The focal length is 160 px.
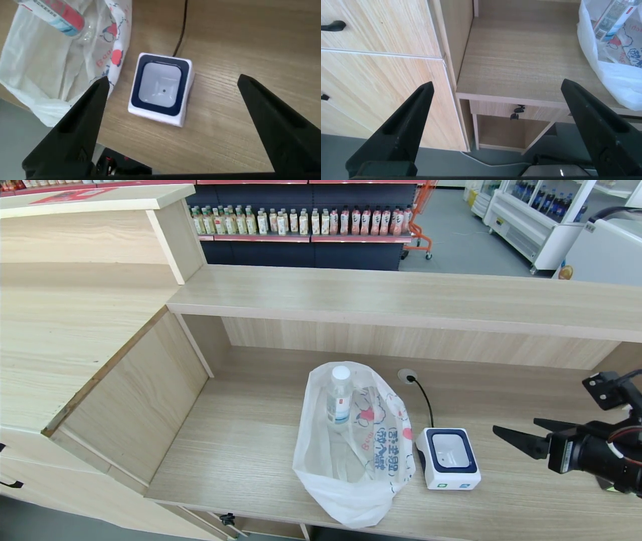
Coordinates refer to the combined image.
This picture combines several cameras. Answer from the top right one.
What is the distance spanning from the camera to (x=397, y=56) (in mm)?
331

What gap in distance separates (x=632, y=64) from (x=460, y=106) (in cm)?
50.9

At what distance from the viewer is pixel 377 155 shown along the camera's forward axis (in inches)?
2.82

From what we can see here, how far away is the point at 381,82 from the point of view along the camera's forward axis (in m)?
0.416

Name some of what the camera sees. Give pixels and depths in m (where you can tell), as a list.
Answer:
- bag (612, 60)
- black handle (333, 25): 0.273 m

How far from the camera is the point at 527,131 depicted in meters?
0.896

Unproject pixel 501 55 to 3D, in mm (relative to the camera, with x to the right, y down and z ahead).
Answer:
(58, -112, 488)

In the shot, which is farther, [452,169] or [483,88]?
[452,169]

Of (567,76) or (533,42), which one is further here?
(533,42)

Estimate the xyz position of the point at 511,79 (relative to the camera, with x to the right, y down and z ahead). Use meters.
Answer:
(0.078, -0.036, 0.439)

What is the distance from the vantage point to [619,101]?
0.392 meters

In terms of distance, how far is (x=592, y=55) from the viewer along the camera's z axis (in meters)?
0.387

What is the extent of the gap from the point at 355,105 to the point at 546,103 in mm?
615

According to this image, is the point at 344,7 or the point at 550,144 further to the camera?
the point at 550,144

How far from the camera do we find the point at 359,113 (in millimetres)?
626

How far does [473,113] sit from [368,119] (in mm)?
454

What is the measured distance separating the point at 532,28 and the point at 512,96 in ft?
0.983

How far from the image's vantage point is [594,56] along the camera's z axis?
1.248 ft
